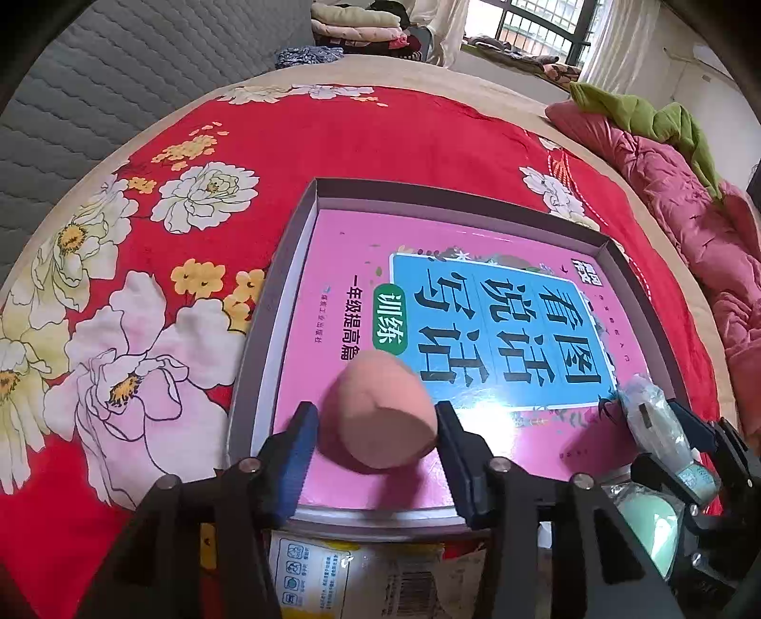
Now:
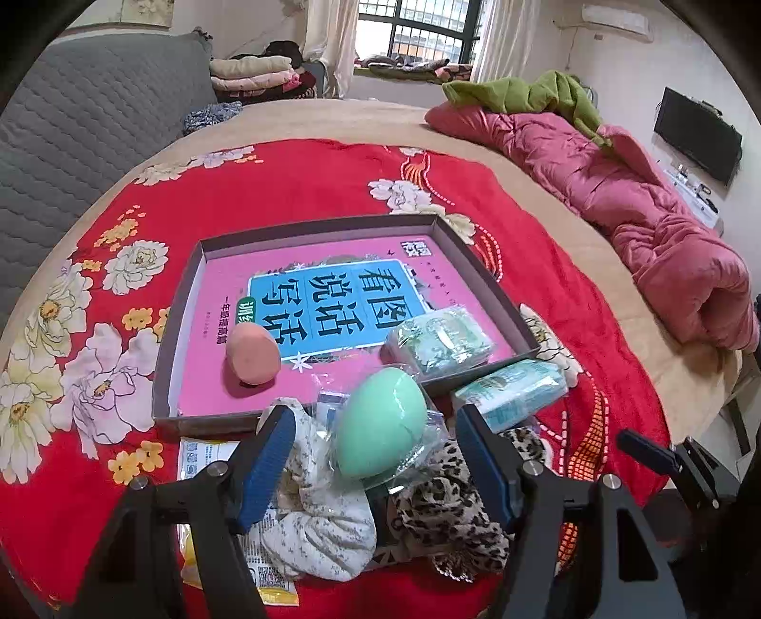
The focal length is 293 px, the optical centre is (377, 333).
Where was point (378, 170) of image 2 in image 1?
[524, 156]
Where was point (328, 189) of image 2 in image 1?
[476, 160]
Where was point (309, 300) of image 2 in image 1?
[487, 316]
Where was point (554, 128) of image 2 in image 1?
[675, 164]
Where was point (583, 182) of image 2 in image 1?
[696, 232]
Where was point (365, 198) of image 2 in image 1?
[520, 186]
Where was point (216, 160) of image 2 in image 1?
[326, 92]
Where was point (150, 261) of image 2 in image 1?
[229, 191]
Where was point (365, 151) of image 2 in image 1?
[505, 129]
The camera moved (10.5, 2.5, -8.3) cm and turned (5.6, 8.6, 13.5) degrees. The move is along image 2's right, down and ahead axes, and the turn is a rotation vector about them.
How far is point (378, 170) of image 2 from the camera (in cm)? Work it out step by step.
Match in image 1: (524, 156)
Lens distortion: too large to triangulate
Depth ≈ 49.1 cm
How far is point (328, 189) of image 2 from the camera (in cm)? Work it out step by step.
Match in image 1: (476, 160)
Lens distortion: too large to triangulate
Depth ≈ 42.5 cm
